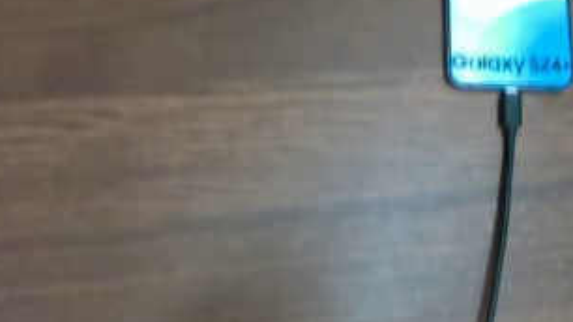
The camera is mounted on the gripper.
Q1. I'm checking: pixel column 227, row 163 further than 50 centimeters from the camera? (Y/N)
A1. N

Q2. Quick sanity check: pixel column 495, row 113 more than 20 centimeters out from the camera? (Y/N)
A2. Y

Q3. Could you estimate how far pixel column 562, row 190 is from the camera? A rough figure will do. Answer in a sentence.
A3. It's about 33 centimeters away.

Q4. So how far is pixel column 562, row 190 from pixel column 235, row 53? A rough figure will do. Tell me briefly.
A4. Close to 20 centimeters.

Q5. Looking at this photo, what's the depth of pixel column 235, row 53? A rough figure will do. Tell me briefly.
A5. Maybe 35 centimeters.

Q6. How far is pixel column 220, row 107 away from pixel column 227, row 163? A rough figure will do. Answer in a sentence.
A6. I'd say 3 centimeters.

